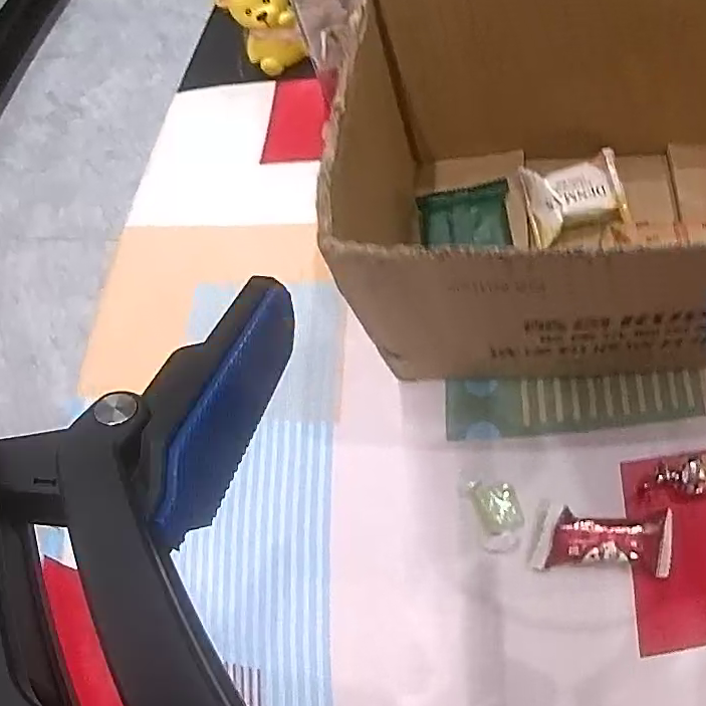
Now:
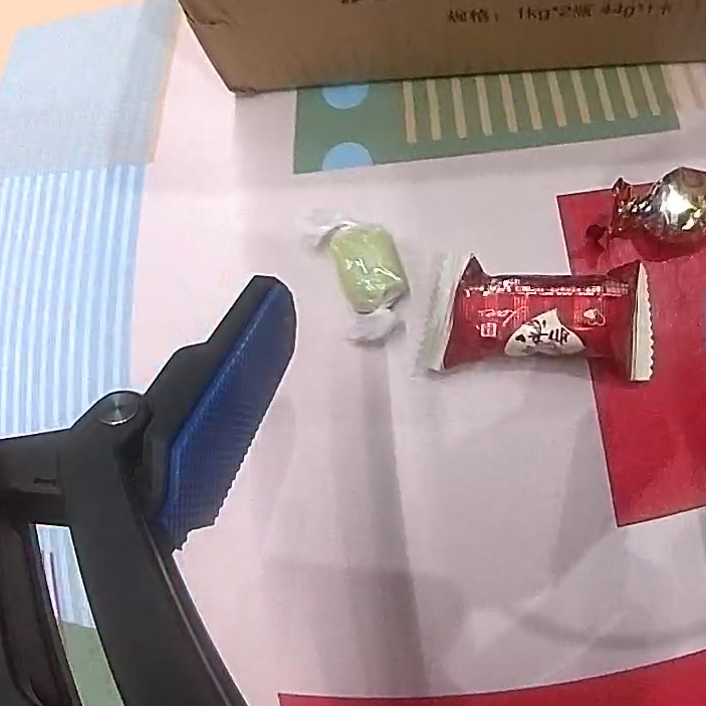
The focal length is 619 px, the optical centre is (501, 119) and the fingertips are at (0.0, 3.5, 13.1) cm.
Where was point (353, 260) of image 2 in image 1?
[489, 503]
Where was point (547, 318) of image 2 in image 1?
[609, 545]
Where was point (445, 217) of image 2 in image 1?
[548, 476]
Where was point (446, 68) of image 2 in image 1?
[551, 373]
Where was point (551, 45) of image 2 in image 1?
[624, 366]
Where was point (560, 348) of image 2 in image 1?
[615, 561]
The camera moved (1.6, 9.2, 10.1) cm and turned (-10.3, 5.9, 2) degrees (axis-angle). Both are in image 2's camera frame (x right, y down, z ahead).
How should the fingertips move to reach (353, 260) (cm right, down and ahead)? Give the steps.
Match in image 1: (489, 503)
Lens distortion: too large to triangulate
Estimated depth ≈ 17.4 cm
Right of the camera ≈ -4.3 cm
Down from the camera ≈ 4.1 cm
From the fingertips = (right, down, depth) − fingertips = (-4.3, 4.1, 17.4) − (0.0, 3.5, 13.1) = (-4.3, 0.6, 4.3) cm
Between the fingers? no
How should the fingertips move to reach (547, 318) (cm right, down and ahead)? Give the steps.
Match in image 1: (609, 545)
Lens distortion: too large to triangulate
Estimated depth ≈ 15.6 cm
Right of the camera ≈ 1.2 cm
Down from the camera ≈ 5.2 cm
From the fingertips = (right, down, depth) − fingertips = (1.2, 5.2, 15.6) − (0.0, 3.5, 13.1) = (1.2, 1.7, 2.5) cm
Between the fingers? no
